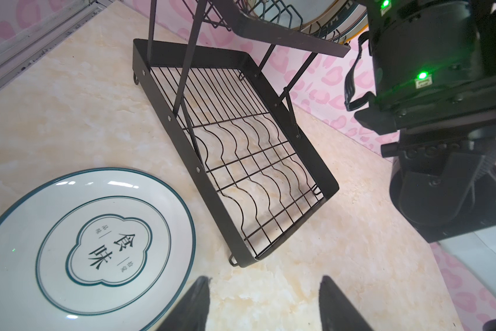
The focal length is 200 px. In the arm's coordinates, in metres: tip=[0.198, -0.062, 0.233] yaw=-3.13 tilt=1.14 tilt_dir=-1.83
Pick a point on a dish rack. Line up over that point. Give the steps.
Dish rack: pixel (184, 142)
Going straight down, the gripper lands at: (172, 309)
Error right in the picture ≈ -0.042 m (measured in the arm's xy plane; from this camera angle, the point appears right of the landing spot)
Error up in the picture ≈ 0.202 m
Picture right, in the arm's axes = (cos(yaw), sin(yaw)) = (cos(-3.13), sin(-3.13)) = (-1.000, -0.012)
Picture up, in the arm's axes = (-sin(yaw), cos(yaw)) = (0.012, -1.000)
Move = error right × picture right + error up × picture up = -0.042 × (-1.000, -0.012) + 0.202 × (0.012, -1.000) = (0.044, -0.201) m
Goal = tip + move = (0.198, -0.062) + (0.044, -0.201) = (0.242, -0.263) m
Distance to move = √(0.044² + (-0.201)²) = 0.206 m
Lined up already (within 0.02 m)? 0.206 ≥ 0.02, so no
